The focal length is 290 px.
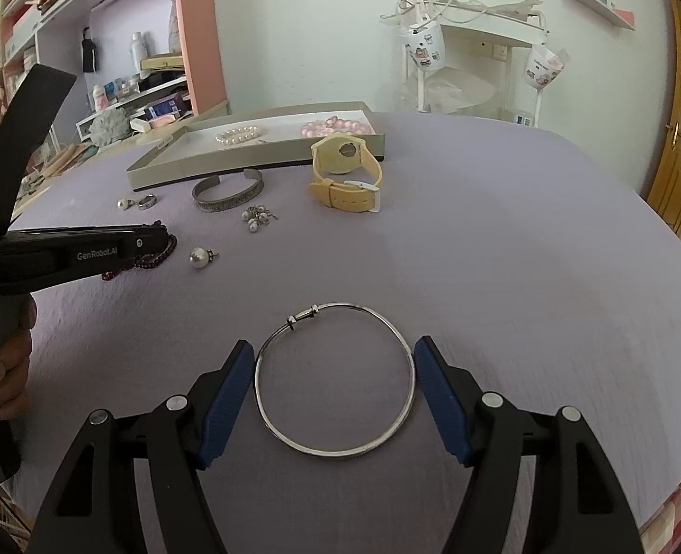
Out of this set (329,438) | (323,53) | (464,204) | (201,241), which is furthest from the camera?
(323,53)

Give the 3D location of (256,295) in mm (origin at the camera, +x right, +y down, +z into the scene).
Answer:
(-46, 11, 157)

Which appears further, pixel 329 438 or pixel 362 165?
pixel 362 165

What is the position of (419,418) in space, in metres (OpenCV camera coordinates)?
(0.032, 0.057, 0.106)

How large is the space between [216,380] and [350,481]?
0.061 m

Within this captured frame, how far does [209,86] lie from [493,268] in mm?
884

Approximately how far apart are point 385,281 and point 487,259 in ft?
0.237

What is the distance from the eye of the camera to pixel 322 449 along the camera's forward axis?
99 mm

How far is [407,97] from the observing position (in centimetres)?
71.4

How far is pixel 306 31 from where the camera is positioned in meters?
0.666

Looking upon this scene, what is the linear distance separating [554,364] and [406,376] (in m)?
0.081

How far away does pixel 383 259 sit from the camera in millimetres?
174

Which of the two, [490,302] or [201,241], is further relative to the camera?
[201,241]

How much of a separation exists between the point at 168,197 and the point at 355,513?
300 mm

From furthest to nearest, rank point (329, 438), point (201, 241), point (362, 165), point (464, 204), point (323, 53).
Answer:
point (323, 53)
point (362, 165)
point (464, 204)
point (201, 241)
point (329, 438)

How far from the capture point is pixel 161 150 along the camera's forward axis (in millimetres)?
331

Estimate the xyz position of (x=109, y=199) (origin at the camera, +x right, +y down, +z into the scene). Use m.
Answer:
(-0.291, -0.096, 0.274)

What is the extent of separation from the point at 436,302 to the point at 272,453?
0.108 meters

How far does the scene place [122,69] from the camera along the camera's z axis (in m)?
0.620

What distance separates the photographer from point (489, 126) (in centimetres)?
40.4

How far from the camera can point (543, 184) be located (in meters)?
0.256

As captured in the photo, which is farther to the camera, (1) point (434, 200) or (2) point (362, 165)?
(2) point (362, 165)

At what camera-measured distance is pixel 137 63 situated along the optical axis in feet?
1.932
